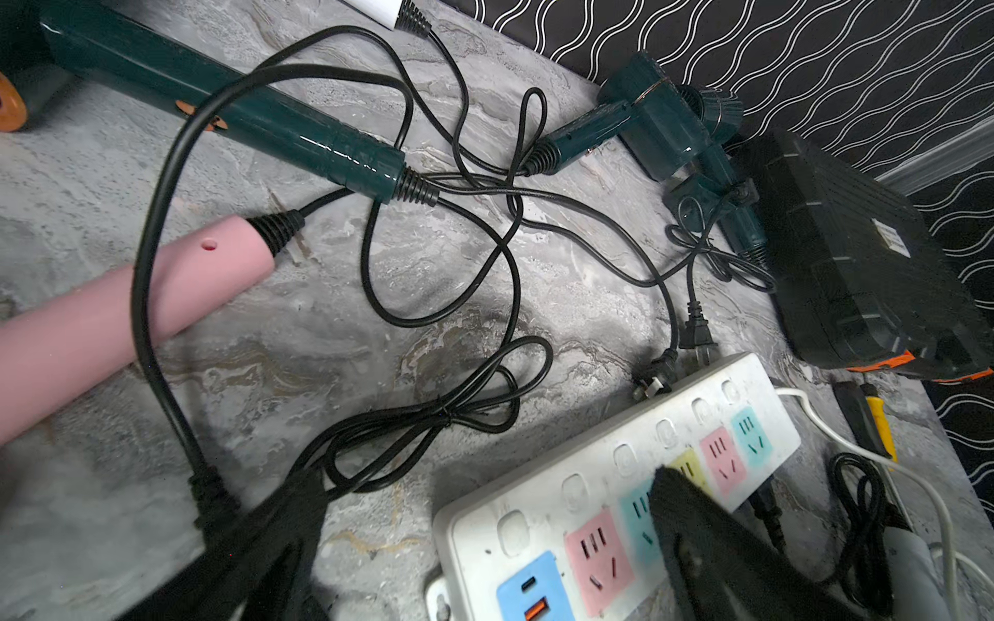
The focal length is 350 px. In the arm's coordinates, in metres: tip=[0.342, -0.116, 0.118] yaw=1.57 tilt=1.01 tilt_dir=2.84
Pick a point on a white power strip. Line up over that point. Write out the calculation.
White power strip: pixel (546, 544)
Going straight down, the gripper lands at: (401, 488)
Gap right in the picture ≈ 0.068 m
Gap up in the picture ≈ -0.023 m
Picture right, in the arm's axes = (cos(yaw), sin(yaw)) = (cos(1.57), sin(1.57)) = (0.001, 1.000)
Picture up, in the arm's axes = (-sin(yaw), cos(yaw)) = (-1.000, 0.001)
Move = gap right × picture right + gap up × picture up = 0.068 × (0.001, 1.000) + (-0.023) × (-1.000, 0.001) = (0.023, 0.068) m
New position = tip + move = (0.342, -0.116) + (0.023, 0.068) = (0.365, -0.048) m
Length of the move = √(0.023² + 0.068²) = 0.072 m
Lined up before the move (within 0.02 m)? 0.072 ≥ 0.02, so no
